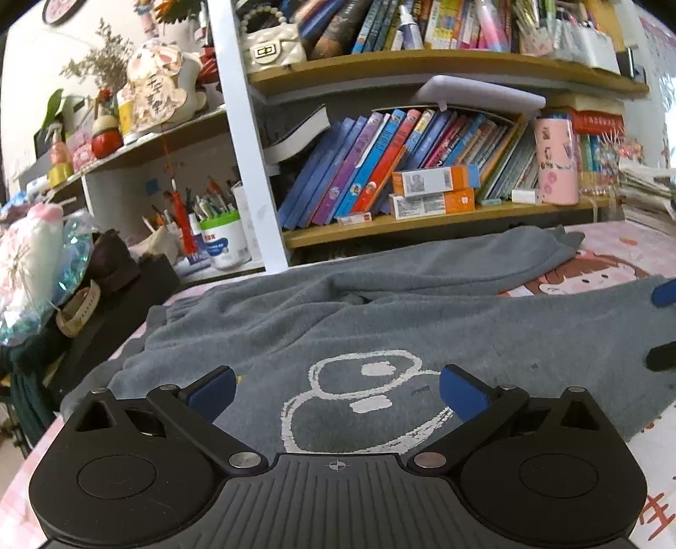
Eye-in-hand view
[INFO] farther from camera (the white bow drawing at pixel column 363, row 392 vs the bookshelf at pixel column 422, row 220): the bookshelf
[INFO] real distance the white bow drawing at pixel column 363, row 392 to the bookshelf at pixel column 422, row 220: 0.372m
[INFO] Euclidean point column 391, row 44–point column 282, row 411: 0.603m
